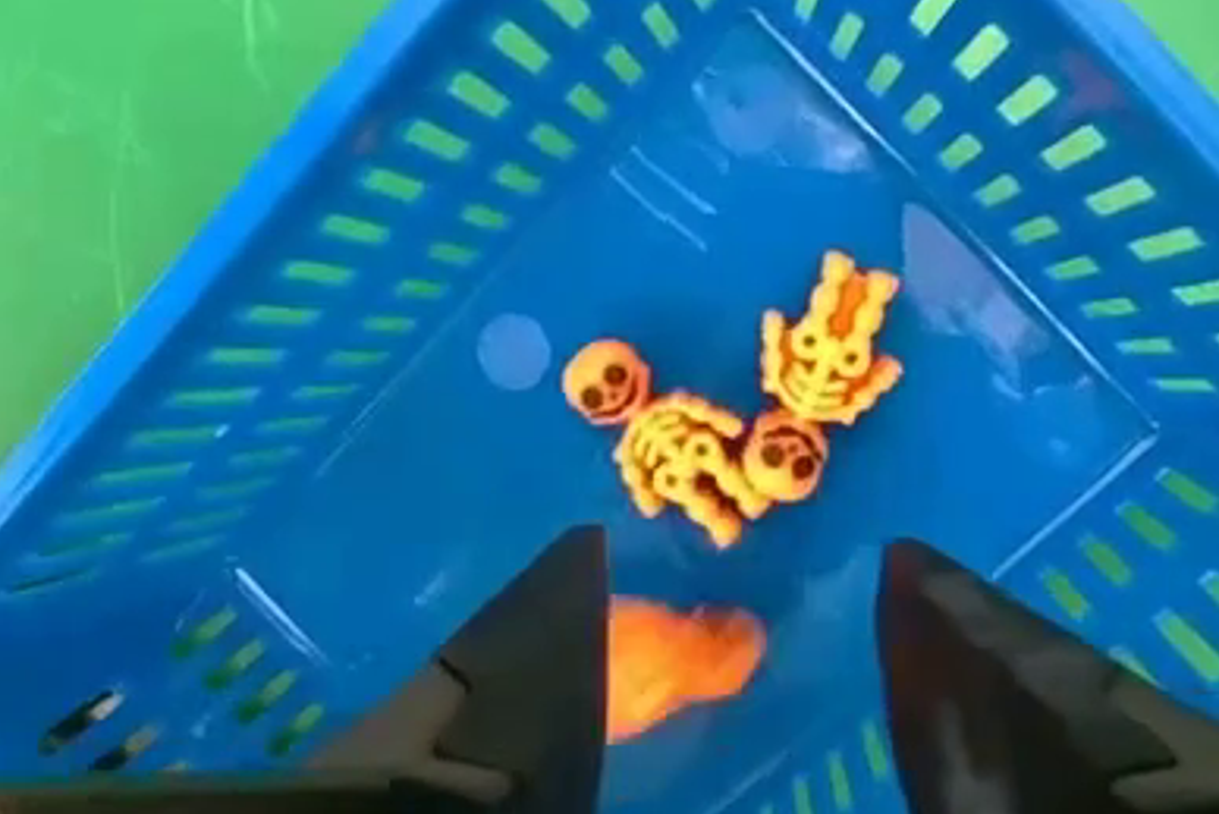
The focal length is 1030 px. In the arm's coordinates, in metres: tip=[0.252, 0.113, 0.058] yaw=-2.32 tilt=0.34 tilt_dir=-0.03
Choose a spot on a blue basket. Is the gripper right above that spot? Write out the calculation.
Blue basket: pixel (743, 58)
Going straight down, the gripper lands at: (775, 518)
Gap right in the picture ≈ -0.005 m
Gap up in the picture ≈ 0.062 m
Picture right, in the arm's axes = (cos(yaw), sin(yaw)) = (cos(-2.32), sin(-2.32)) = (-0.681, -0.732)
Picture up, in the arm's axes = (-sin(yaw), cos(yaw)) = (0.732, -0.681)
Move = gap right × picture right + gap up × picture up = -0.005 × (-0.681, -0.732) + 0.062 × (0.732, -0.681) = (0.049, -0.039) m
Target = tip + move = (0.252, 0.113) + (0.049, -0.039) = (0.301, 0.074) m
Distance to move = √(0.049² + (-0.039)²) = 0.063 m
Lined up (within 0.02 m)? 0.063 ≥ 0.02, so no
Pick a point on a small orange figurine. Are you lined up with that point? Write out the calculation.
Small orange figurine: pixel (824, 375)
Going straight down, the gripper lands at: (775, 518)
Gap right in the picture ≈ 0.007 m
Gap up in the picture ≈ 0.020 m
Picture right, in the arm's axes = (cos(yaw), sin(yaw)) = (cos(-2.32), sin(-2.32)) = (-0.681, -0.732)
Picture up, in the arm's axes = (-sin(yaw), cos(yaw)) = (0.732, -0.681)
Move = gap right × picture right + gap up × picture up = 0.007 × (-0.681, -0.732) + 0.020 × (0.732, -0.681) = (0.010, -0.019) m
Target = tip + move = (0.252, 0.113) + (0.010, -0.019) = (0.262, 0.094) m
Distance to move = √(0.010² + (-0.019)²) = 0.021 m
Lined up (within 0.02 m)? 0.021 ≥ 0.02, so no
